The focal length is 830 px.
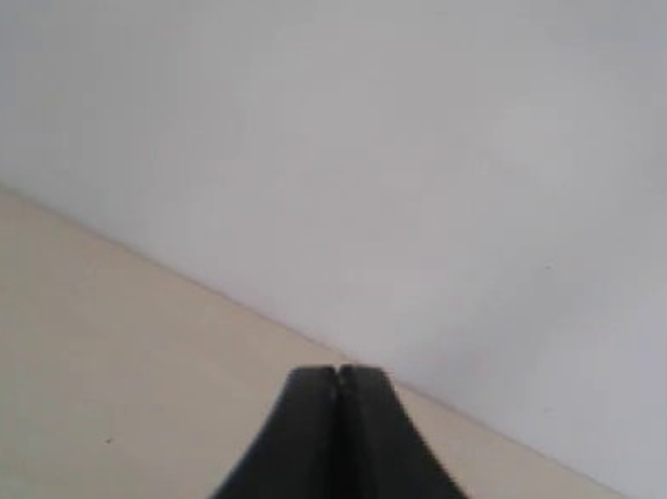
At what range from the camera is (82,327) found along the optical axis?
1.841 feet

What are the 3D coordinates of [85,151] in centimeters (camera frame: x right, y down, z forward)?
(-19.0, -7.6, 63.9)

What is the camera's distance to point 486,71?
640 mm

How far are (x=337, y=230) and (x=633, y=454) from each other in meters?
0.40

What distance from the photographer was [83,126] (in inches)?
24.77

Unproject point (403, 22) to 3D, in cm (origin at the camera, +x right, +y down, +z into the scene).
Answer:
(5.2, -16.9, 61.4)

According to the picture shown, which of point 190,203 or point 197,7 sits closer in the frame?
point 197,7

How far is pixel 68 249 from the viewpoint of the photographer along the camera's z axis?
636 millimetres

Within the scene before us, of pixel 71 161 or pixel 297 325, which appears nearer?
pixel 71 161

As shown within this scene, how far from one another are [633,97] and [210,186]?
1.140 feet

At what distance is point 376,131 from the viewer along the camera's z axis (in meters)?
0.65

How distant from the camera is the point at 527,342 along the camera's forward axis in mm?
767

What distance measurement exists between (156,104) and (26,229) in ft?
0.44

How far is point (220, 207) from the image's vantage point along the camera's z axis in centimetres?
67.0

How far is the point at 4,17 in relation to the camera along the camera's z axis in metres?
0.59

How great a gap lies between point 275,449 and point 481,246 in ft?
2.09

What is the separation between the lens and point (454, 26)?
0.62 metres

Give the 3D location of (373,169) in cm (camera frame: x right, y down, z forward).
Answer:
(3.2, -6.4, 66.8)

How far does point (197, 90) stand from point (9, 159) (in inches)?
6.06

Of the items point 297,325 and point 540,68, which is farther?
point 297,325

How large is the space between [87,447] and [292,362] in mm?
242
